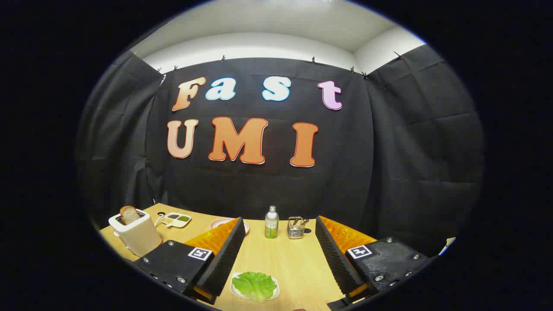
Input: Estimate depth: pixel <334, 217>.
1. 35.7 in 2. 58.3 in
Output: 1
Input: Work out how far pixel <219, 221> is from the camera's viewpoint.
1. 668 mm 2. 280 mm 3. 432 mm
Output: 1
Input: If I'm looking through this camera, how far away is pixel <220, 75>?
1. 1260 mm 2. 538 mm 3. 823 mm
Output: 3
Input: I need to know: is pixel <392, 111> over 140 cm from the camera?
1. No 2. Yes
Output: 1
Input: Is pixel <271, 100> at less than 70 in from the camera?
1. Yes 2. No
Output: 1
